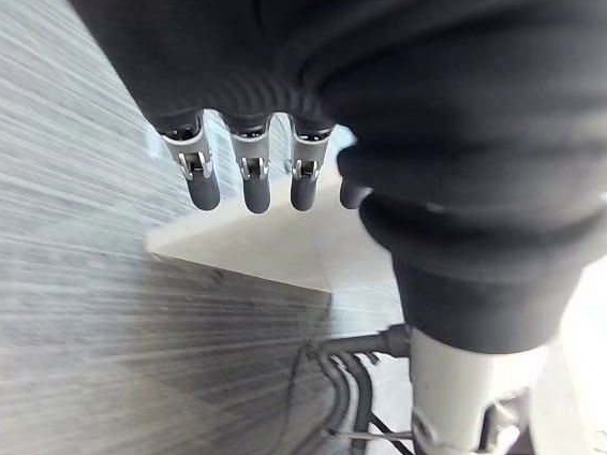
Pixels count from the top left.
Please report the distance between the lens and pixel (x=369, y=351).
Depth: 678 mm.
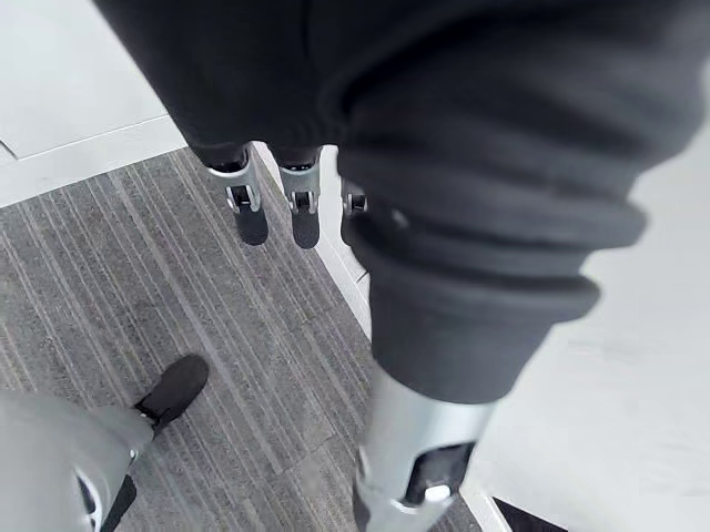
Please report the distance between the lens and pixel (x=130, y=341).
Depth: 564 mm.
